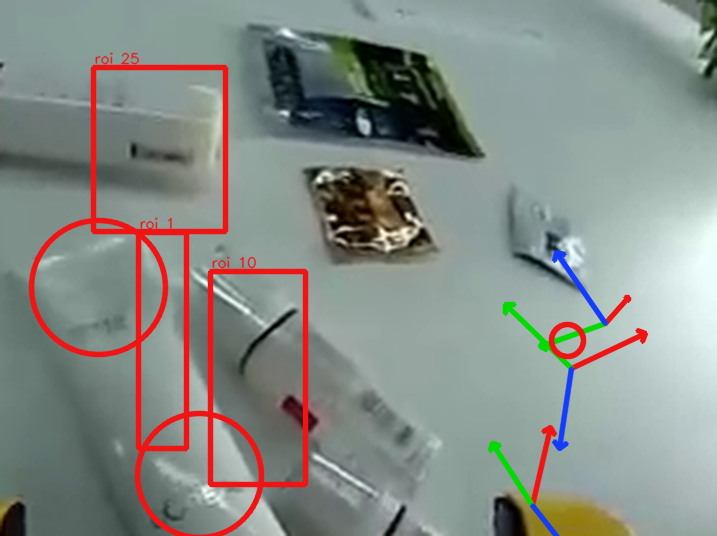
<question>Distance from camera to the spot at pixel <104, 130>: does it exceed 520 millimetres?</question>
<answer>No</answer>
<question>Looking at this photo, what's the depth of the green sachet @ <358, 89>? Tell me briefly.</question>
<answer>It's roughly 362 millimetres from the lens.</answer>
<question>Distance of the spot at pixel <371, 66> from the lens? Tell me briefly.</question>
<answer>Looks like 385 millimetres.</answer>
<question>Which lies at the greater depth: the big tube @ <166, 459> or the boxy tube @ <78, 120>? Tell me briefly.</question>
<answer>That would be the boxy tube.</answer>
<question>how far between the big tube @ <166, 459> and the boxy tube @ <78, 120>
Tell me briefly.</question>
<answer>Best guess: 160 millimetres.</answer>
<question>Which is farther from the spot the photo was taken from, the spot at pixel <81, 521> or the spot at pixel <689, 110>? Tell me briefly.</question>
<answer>The spot at pixel <689, 110> is deeper.</answer>
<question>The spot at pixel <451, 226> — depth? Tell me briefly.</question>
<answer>The camera is 318 millimetres from the spot at pixel <451, 226>.</answer>
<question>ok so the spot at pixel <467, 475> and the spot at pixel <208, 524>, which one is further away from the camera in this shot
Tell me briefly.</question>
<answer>That's the spot at pixel <467, 475>.</answer>
